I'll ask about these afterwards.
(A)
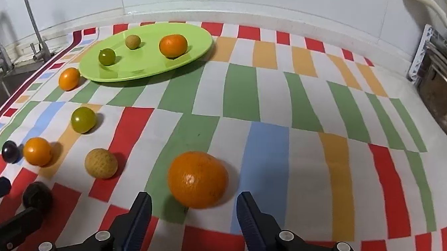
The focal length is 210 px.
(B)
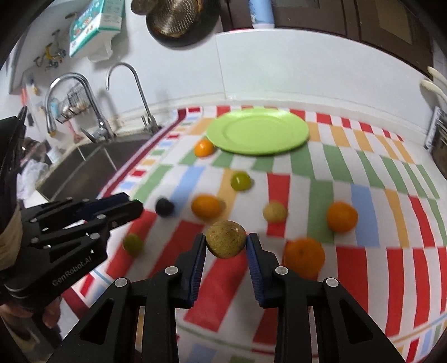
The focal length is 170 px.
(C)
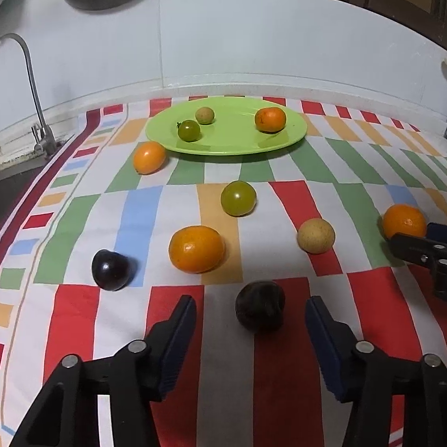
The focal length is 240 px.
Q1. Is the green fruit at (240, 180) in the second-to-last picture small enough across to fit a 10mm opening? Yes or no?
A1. no

